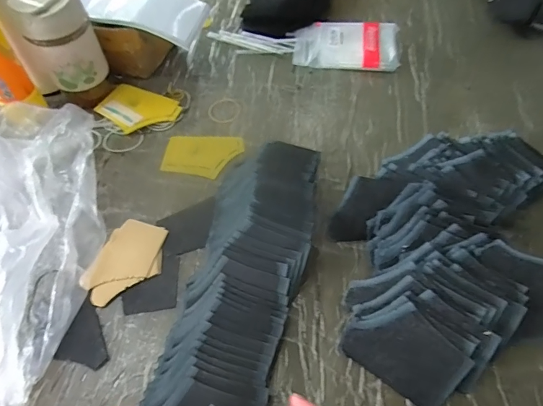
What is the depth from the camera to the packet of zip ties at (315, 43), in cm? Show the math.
Edges: (207, 36), (398, 43)
Actual size across the line of sight ≈ 32.5 cm
Size in pixels = √((398 - 207)² + (43 - 36)²) = 191 px
Focal length ≈ 380 px
Distance = focal length · actual size / size in pixels = 380 · 32.5 / 191 = 64.7 cm
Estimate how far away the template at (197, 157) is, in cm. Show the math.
Edges: (165, 150), (244, 151)
Actual size across the line of sight ≈ 11.0 cm
Size in pixels = √((244 - 165)² + (151 - 150)²) = 79 px
Distance = focal length · actual size / size in pixels = 380 · 11.0 / 79 = 52.9 cm
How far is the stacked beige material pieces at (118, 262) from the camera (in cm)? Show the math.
Edges: (80, 286), (167, 230)
Actual size across the line of sight ≈ 11.6 cm
Size in pixels = √((167 - 80)² + (286 - 230)²) = 103 px
Distance = focal length · actual size / size in pixels = 380 · 11.6 / 103 = 42.8 cm
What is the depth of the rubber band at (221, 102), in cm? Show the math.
Edges: (207, 110), (241, 110)
Actual size across the line of sight ≈ 5.0 cm
Size in pixels = 241 - 207 = 34 px
Distance = focal length · actual size / size in pixels = 380 · 5.0 / 34 = 55.9 cm
